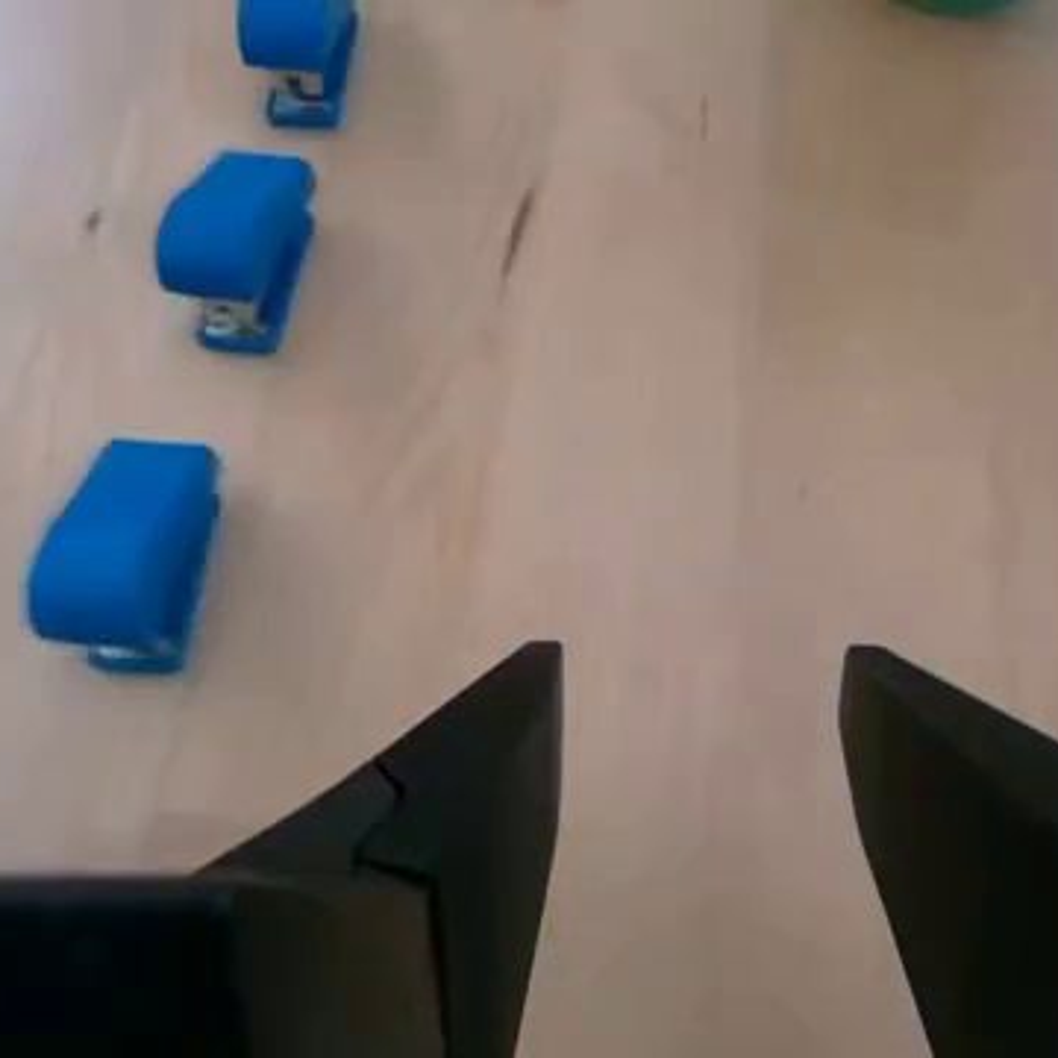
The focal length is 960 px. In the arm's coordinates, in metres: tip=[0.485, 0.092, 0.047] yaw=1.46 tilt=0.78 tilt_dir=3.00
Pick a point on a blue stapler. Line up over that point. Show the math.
Blue stapler: pixel (116, 574)
Where the gripper would land: (675, 771)
Error right in the image ~ -0.087 m
Error up in the image ~ 0.025 m
Image right, in the arm's axes = (cos(yaw), sin(yaw)) = (cos(1.46), sin(1.46)) = (0.111, 0.994)
Image up, in the arm's axes = (-sin(yaw), cos(yaw)) = (-0.994, 0.111)
Move = error right * image right + error up * image up = -0.087 * (0.111, 0.994) + 0.025 * (-0.994, 0.111) = (-0.035, -0.084) m
Target = tip + move = (0.485, 0.092) + (-0.035, -0.084) = (0.450, 0.008) m
Length of the move = sqrt((-0.035)**2 + (-0.084)**2) = 0.091 m
Lined up before moving (within 0.02 m)? 0.091 >= 0.02, so no
